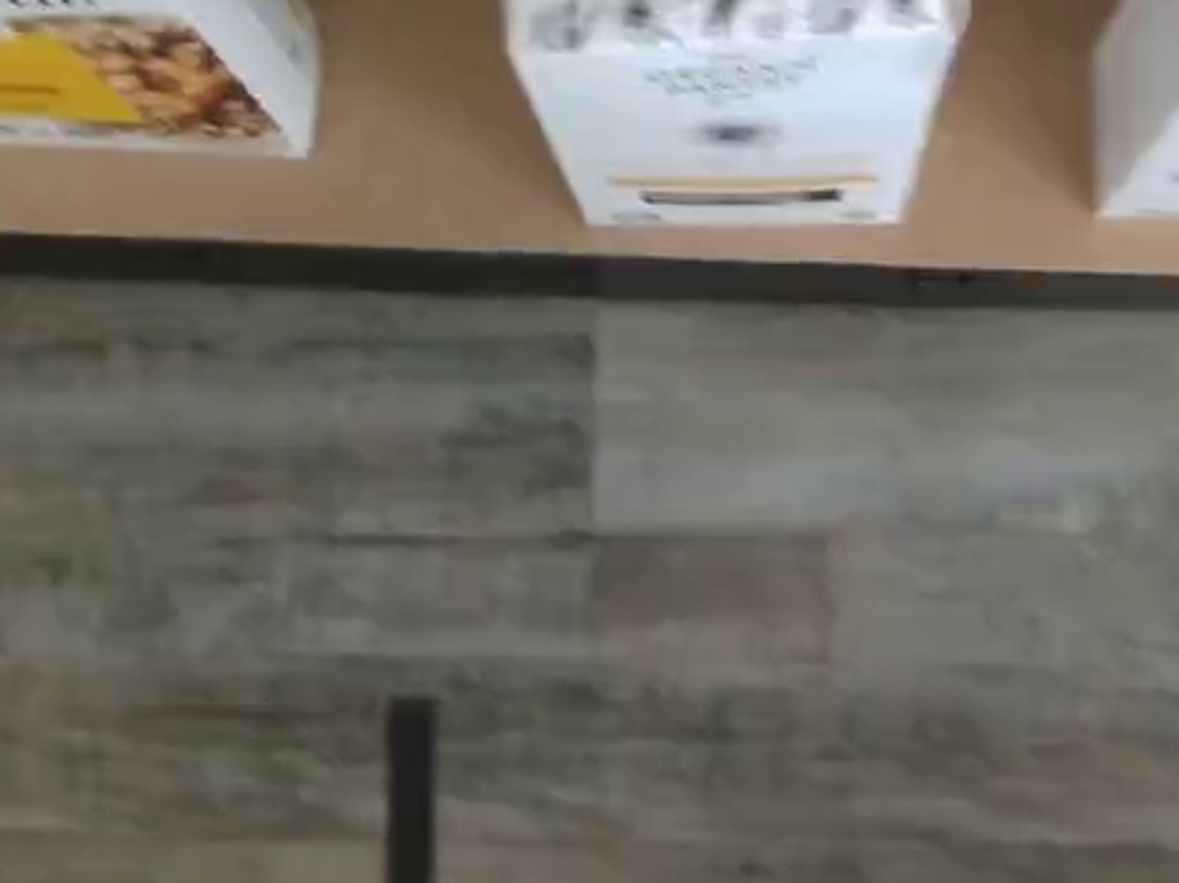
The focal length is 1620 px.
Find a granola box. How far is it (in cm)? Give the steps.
Location: (736, 4)
Opposite edges: (510, 31), (965, 20)
Span in pixels = √((965 - 510)² + (31 - 20)²) = 455 px
Actual span ≈ 12.3 cm
Distance = focal length × actual span / span in pixels = 1620 × 12.3 / 455 = 43.8 cm
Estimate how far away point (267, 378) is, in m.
0.682
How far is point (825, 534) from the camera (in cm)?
67.2
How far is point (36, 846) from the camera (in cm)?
65.4
